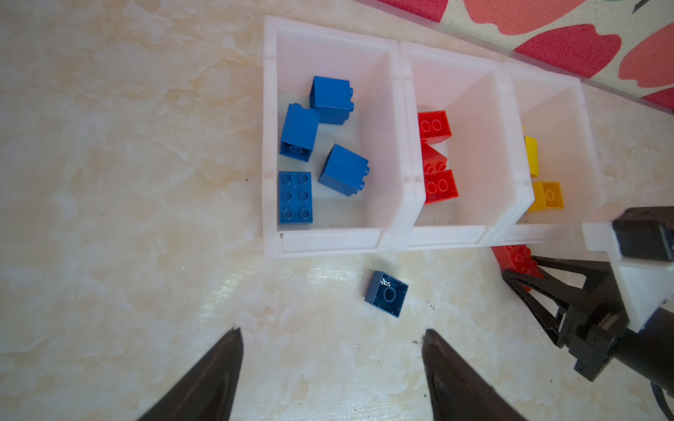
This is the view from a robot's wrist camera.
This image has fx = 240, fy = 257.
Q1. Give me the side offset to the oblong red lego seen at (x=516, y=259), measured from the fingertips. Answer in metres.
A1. right: 0.218 m

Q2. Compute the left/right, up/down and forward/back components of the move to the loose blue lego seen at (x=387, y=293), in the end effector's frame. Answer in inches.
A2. right: 2.2 in, down: 3.7 in, forward: 4.5 in

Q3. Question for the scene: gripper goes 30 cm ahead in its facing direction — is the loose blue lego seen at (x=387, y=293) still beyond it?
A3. nope

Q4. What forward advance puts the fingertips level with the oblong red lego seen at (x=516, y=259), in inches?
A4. 6.3 in

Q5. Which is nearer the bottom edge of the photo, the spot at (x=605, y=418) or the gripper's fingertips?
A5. the spot at (x=605, y=418)

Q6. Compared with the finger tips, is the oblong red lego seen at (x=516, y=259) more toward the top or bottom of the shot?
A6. top

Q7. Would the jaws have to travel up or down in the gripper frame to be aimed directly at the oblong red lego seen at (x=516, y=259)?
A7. down

